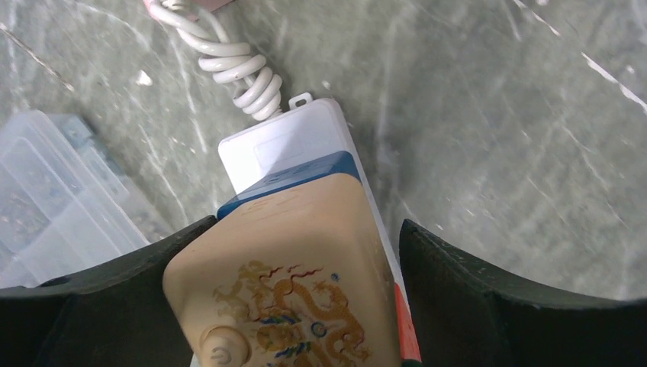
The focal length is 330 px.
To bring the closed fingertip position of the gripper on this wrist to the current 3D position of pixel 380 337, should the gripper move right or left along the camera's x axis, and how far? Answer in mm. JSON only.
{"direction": "right", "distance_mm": 21}

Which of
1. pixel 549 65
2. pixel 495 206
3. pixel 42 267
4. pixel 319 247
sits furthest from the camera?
pixel 42 267

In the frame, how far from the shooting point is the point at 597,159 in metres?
0.190

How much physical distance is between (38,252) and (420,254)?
0.286 metres

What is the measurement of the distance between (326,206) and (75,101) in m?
0.266

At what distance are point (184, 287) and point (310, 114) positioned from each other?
12.6cm

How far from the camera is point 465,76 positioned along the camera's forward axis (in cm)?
19.4

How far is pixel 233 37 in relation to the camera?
0.218 meters

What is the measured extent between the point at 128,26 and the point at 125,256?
207mm

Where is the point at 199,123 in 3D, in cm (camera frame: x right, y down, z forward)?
(-9.0, -4.5, 23.9)

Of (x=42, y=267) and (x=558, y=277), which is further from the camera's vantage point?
(x=42, y=267)

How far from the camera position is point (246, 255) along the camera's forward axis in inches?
3.39

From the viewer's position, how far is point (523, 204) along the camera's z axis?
0.673 ft

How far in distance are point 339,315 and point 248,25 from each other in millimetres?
196

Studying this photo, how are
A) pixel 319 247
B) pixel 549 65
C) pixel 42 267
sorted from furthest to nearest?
pixel 42 267
pixel 549 65
pixel 319 247

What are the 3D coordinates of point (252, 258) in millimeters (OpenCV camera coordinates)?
(-18, 19, 86)

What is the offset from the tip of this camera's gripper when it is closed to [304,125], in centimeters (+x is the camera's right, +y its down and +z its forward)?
(-0.4, -5.2, 4.3)

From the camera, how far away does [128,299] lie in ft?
0.261

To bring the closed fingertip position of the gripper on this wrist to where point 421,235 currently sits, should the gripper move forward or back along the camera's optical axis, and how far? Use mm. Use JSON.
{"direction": "back", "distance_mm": 29}

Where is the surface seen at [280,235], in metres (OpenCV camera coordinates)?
(-0.011, 0.013, 0.085)

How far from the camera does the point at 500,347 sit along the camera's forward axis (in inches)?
2.57

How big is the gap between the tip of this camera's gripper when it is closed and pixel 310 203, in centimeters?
5.4

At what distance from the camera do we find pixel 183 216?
262 millimetres

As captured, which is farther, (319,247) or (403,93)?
(403,93)

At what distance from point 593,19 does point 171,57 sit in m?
0.258

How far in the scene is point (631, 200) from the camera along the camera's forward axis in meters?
0.192

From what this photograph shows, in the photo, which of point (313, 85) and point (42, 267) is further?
point (42, 267)
